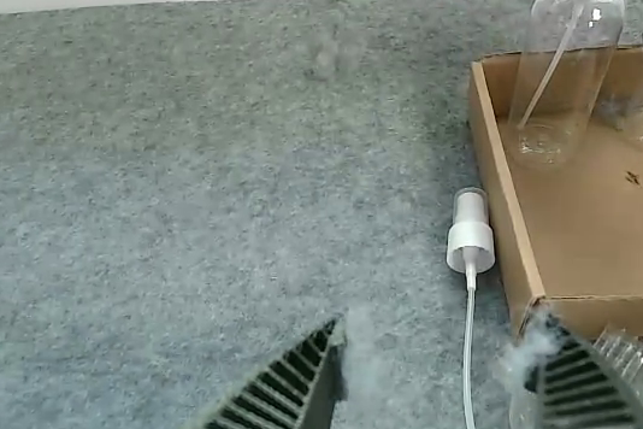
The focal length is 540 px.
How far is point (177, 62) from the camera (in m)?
0.37
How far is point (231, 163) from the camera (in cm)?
31.6
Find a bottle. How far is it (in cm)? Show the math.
Location: (578, 12)
Edge pixels: (523, 51), (606, 70)
Size in pixels = sqrt((606 - 523)**2 + (70 - 51)**2) = 85 px
True size ~ 4.0 cm
Distance = focal length * true size / size in pixels = 540 * 4.0 / 85 = 25.4 cm
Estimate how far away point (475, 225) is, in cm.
26.0
